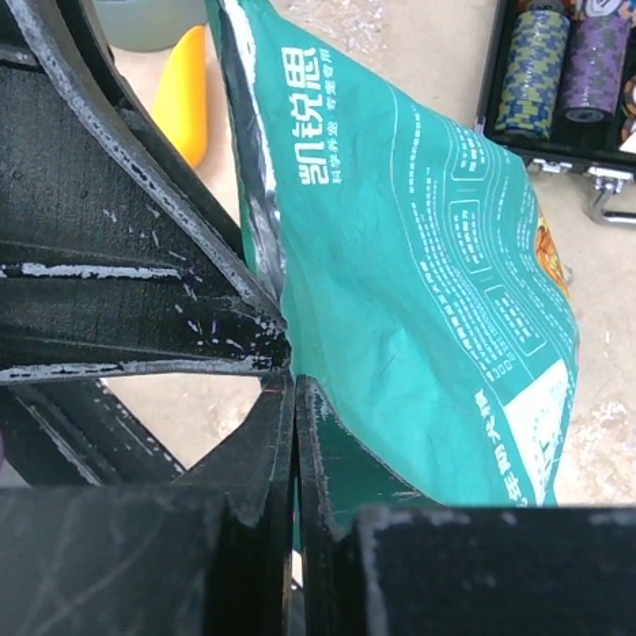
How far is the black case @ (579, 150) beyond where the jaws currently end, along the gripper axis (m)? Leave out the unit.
0.302
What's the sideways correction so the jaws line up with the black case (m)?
0.208 to the right
